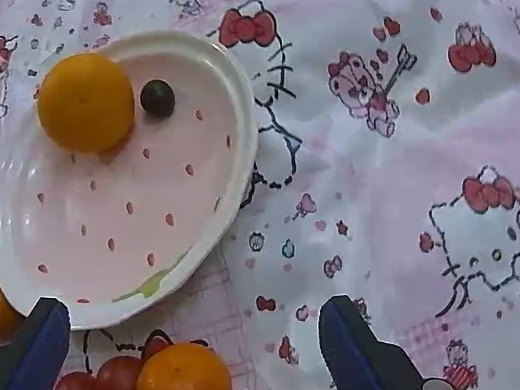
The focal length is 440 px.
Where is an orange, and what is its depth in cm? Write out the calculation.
Pixel: (86, 103)
Edges: (85, 52), (85, 152)
Size in the image = 152 − 52 = 100 px
True size ≈ 6.4 cm
Distance from the camera = focal length × true size ÷ size in the image = 440 × 6.4 ÷ 100 = 28.2 cm
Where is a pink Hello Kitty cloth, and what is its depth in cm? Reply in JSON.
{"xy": [498, 7], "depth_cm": 18.1}
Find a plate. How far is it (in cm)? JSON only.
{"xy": [106, 233], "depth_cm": 26.6}
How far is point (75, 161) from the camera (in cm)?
30.5
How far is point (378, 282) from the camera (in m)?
0.170
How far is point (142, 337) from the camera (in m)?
0.225
